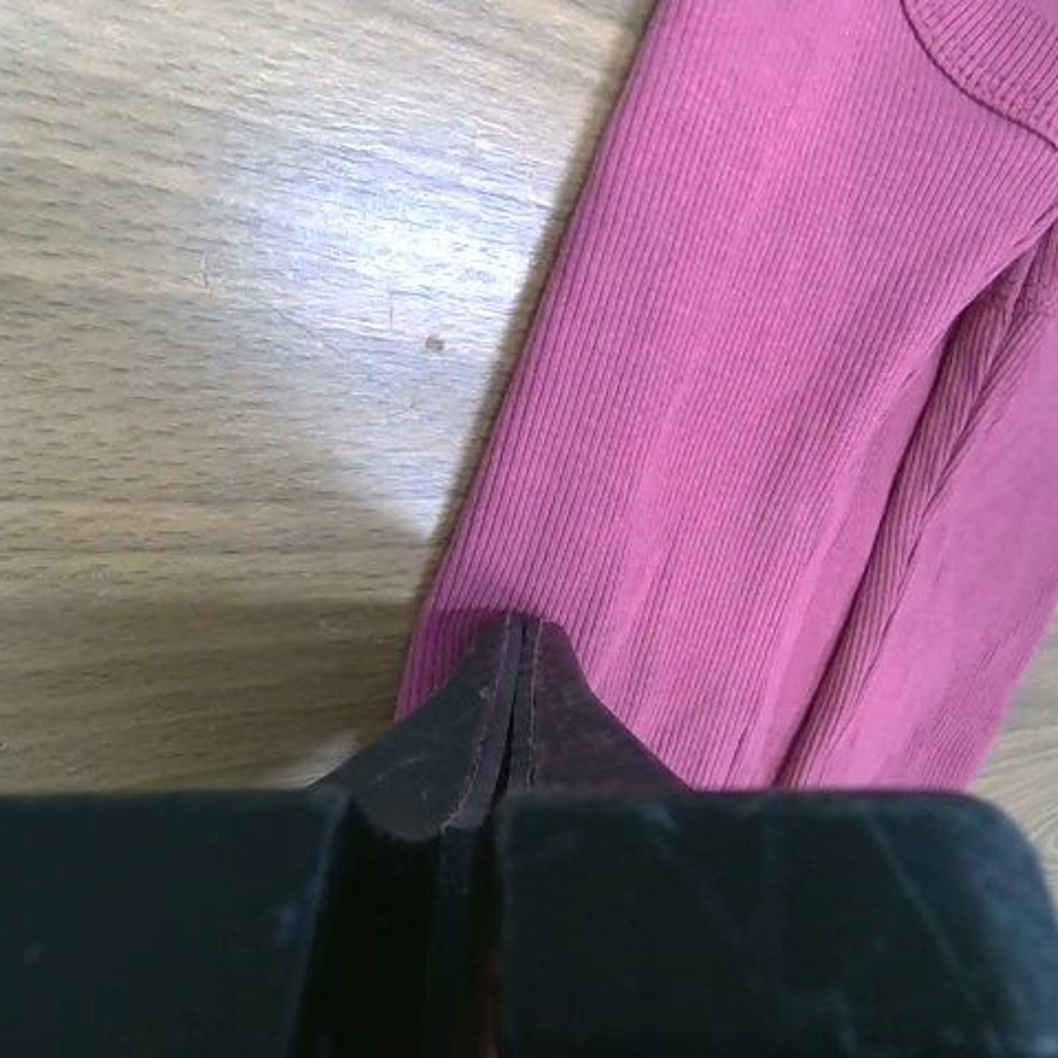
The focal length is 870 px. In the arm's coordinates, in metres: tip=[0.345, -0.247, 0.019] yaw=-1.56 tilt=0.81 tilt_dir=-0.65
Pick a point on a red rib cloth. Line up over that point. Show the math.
Red rib cloth: pixel (898, 252)
Going straight down, the gripper lands at: (516, 629)
Error right in the picture ≈ 0.083 m
Error up in the picture ≈ 0.065 m
Picture right, in the arm's axes = (cos(yaw), sin(yaw)) = (cos(-1.56), sin(-1.56)) = (0.011, -1.000)
Picture up, in the arm's axes = (-sin(yaw), cos(yaw)) = (1.000, 0.011)
Move = error right × picture right + error up × picture up = 0.083 × (0.011, -1.000) + 0.065 × (1.000, 0.011) = (0.066, -0.082) m
Target = tip + move = (0.345, -0.247) + (0.066, -0.082) = (0.411, -0.329) m
Distance to move = √(0.066² + (-0.082)²) = 0.105 m
Lined up to begin with (within 0.02 m)? 0.105 ≥ 0.02, so no
